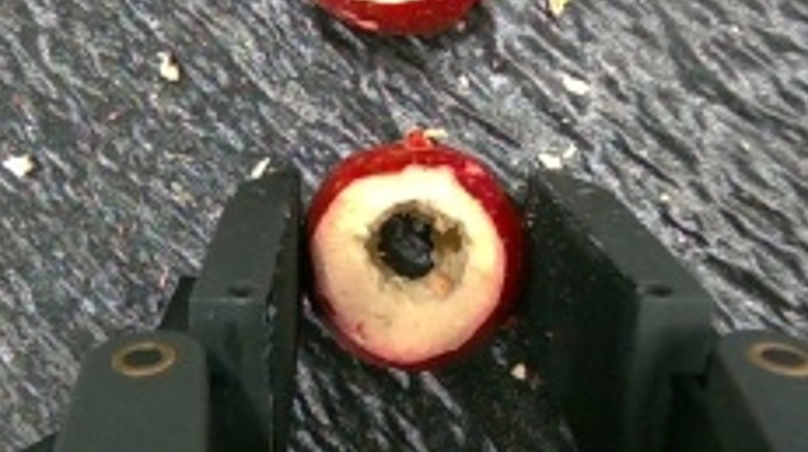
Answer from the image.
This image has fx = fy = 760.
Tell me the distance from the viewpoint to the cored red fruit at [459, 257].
That's 3.2 in.
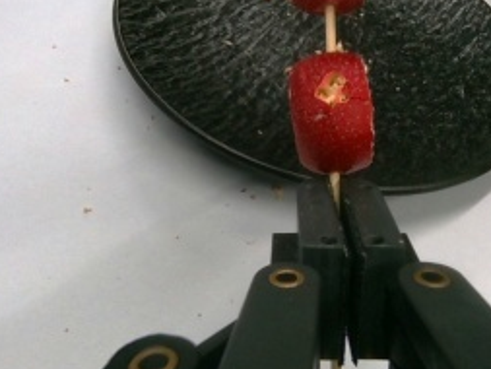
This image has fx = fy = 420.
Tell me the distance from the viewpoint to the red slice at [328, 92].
That's 3.5 in.
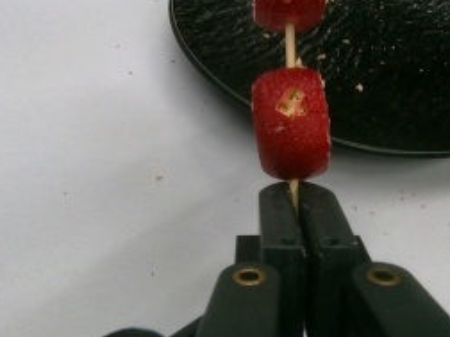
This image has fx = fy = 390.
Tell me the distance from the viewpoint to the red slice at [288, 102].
That's 3.3 in.
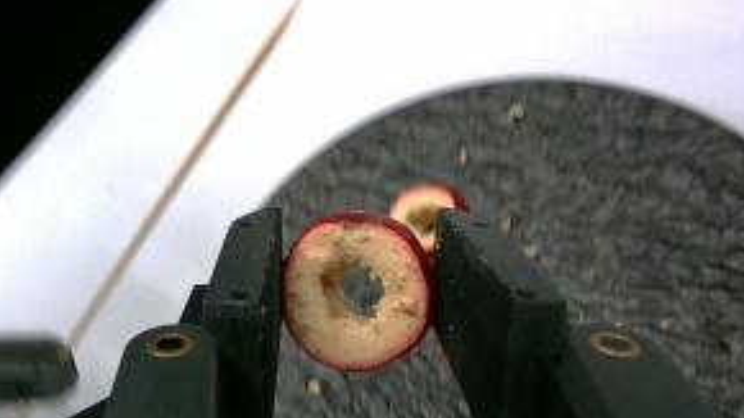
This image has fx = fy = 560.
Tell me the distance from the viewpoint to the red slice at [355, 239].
That's 3.3 in.
